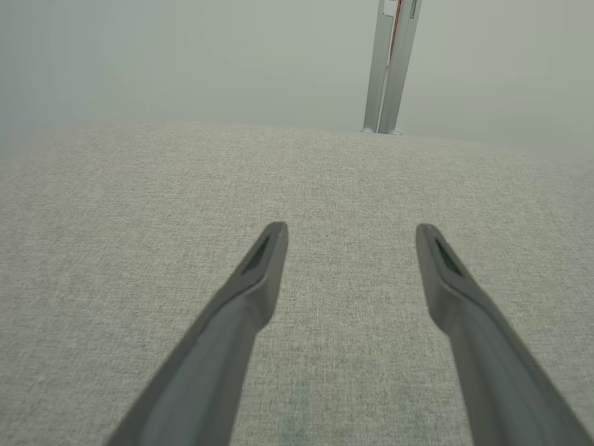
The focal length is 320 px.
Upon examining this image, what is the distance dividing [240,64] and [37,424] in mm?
653

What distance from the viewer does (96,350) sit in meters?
0.175

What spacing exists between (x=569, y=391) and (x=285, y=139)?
322 millimetres

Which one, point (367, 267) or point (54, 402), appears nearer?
point (54, 402)

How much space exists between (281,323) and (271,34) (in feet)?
2.000

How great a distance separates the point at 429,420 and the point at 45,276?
23.4 cm

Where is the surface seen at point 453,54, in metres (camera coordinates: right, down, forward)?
(0.322, -0.348, 0.607)

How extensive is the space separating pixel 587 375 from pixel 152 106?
2.661ft

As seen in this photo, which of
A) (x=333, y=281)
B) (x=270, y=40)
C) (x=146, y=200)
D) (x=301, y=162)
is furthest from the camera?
(x=270, y=40)

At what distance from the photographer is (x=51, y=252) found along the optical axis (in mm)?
228

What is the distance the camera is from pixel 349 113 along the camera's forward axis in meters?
0.703

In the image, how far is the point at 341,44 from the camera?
61.8 cm

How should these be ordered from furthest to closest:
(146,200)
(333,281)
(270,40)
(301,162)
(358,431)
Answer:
(270,40) > (301,162) > (146,200) > (333,281) > (358,431)

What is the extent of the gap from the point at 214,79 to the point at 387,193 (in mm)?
550

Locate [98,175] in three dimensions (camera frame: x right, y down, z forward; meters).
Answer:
(-0.174, -0.043, 0.302)

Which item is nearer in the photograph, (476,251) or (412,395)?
(412,395)

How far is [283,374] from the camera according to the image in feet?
0.527

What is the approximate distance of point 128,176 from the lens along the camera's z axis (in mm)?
298

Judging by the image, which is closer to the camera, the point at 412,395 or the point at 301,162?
the point at 412,395

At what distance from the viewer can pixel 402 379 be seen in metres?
0.156

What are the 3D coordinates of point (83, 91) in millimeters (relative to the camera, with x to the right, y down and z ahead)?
(-448, -277, 713)

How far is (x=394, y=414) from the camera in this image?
14.5cm

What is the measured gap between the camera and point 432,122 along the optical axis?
0.700 meters
